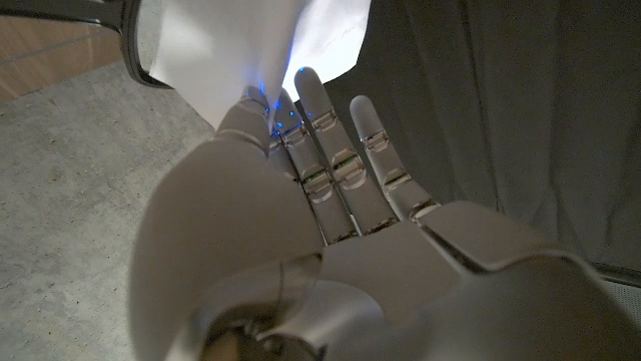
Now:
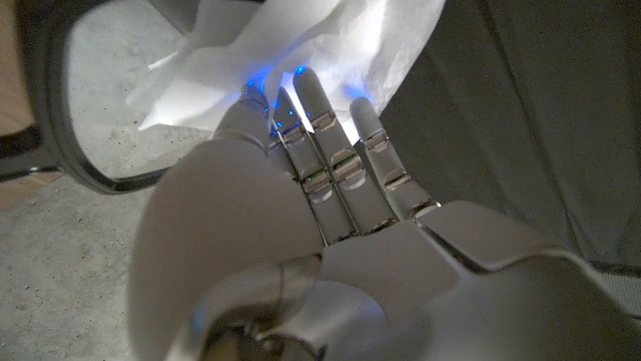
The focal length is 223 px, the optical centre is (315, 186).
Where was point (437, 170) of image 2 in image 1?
[406, 151]
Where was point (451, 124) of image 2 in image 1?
[423, 110]
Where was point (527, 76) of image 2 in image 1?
[486, 77]
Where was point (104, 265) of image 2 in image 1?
[77, 191]
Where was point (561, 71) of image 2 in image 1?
[510, 78]
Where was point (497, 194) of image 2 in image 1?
[450, 177]
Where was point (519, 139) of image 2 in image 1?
[473, 132]
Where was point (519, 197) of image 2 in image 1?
[466, 182]
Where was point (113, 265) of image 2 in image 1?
[86, 193]
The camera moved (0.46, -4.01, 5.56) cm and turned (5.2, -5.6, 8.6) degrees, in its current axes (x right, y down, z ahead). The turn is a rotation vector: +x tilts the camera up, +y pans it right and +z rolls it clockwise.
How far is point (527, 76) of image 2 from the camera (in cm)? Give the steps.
Same point in image 1: (486, 77)
Lens distortion: small, but non-square pixels can throw off triangulation
Estimated depth ≈ 32.2 cm
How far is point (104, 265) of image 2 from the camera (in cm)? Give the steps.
Same point in image 1: (77, 191)
Lens distortion: small, but non-square pixels can throw off triangulation
Estimated depth ≈ 68.8 cm
